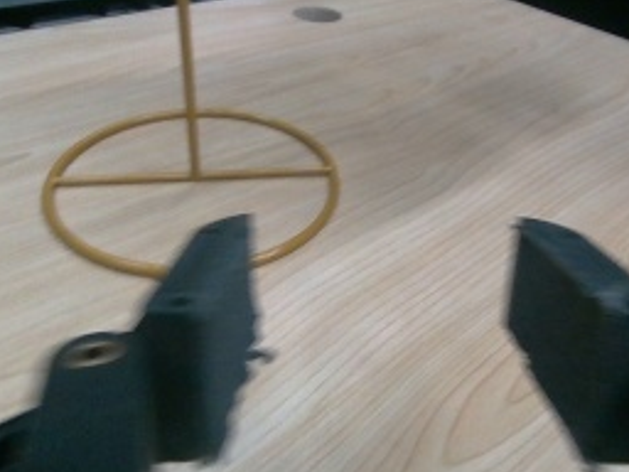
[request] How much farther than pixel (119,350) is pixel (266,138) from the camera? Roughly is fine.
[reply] 0.27 meters
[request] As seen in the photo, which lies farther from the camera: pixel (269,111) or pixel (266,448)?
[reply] pixel (269,111)
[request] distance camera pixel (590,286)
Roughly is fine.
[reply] 0.08 meters
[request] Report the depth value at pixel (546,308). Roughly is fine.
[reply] 0.09 meters
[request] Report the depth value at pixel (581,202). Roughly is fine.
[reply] 0.31 meters
